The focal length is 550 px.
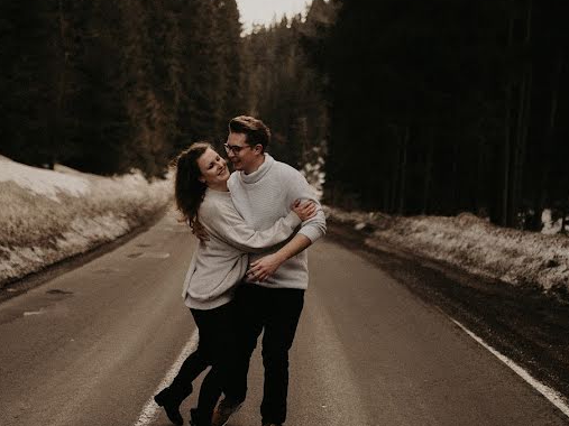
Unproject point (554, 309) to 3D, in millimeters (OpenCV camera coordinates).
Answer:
(4185, 1525, 8776)

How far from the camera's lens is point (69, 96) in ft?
89.2

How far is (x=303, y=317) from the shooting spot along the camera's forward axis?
7716mm

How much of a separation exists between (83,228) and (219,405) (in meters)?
12.9

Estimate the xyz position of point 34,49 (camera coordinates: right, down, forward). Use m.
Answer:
(-10.39, -6.75, 22.57)

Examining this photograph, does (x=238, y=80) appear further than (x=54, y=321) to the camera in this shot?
Yes

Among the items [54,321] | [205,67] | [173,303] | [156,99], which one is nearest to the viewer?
[54,321]

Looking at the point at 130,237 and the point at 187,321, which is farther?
the point at 130,237

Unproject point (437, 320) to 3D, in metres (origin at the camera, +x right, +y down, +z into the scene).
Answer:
(2.16, 1.53, 7.89)

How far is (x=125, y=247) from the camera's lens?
14922 mm

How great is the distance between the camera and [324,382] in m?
5.18

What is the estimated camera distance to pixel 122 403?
4.47m

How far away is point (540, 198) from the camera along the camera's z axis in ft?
67.5

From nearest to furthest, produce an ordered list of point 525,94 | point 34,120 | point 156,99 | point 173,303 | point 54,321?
point 54,321 < point 173,303 < point 525,94 < point 34,120 < point 156,99

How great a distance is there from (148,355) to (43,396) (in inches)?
53.7

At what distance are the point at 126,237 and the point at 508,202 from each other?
11859mm

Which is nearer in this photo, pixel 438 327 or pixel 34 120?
pixel 438 327

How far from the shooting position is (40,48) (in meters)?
22.8

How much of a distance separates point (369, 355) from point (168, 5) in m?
56.7

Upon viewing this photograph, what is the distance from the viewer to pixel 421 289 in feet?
33.6

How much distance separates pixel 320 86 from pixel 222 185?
21.1 meters

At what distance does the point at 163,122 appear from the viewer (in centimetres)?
5035

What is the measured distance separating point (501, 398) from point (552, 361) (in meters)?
1.51
